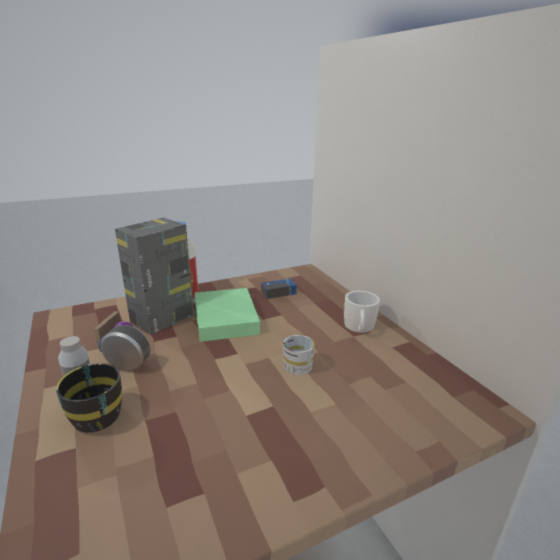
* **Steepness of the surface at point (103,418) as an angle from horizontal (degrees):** 79 deg
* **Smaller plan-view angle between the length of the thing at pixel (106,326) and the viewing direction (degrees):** 11 deg
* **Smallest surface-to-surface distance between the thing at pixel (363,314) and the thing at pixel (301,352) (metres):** 0.14 metres
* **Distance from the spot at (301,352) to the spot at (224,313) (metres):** 0.24 metres
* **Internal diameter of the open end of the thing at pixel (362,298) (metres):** 0.07 metres
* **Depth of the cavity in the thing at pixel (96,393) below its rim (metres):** 0.06 metres
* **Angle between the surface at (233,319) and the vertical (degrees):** 88 deg
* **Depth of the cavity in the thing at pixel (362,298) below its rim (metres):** 0.06 metres
